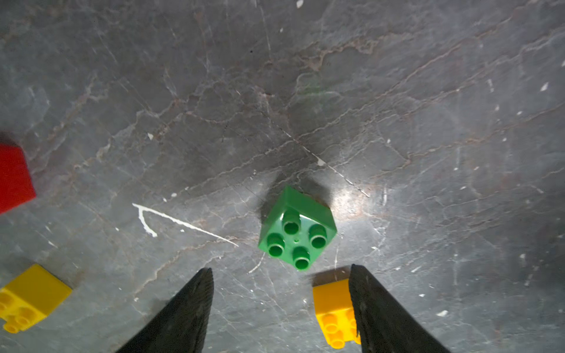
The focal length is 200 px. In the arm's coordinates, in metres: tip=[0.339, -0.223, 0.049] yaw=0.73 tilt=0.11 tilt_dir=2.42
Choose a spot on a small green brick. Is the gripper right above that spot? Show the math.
Small green brick: pixel (298, 228)
Spot straight below the gripper: (282, 260)
Gap right in the picture ≈ 0.008 m
Gap up in the picture ≈ 0.021 m
Picture right, in the arm's axes = (cos(yaw), sin(yaw)) = (cos(0.73), sin(0.73)) = (0.745, 0.667)
Picture up, in the arm's axes = (-sin(yaw), cos(yaw)) = (-0.667, 0.745)
Move = gap right × picture right + gap up × picture up = 0.008 × (0.745, 0.667) + 0.021 × (-0.667, 0.745) = (-0.008, 0.021) m
Target = tip + move = (0.339, -0.223) + (-0.008, 0.021) = (0.331, -0.202) m
Length of the move = √((-0.008)² + 0.021²) = 0.022 m
Lined up (within 0.02 m)? 0.022 ≥ 0.02, so no
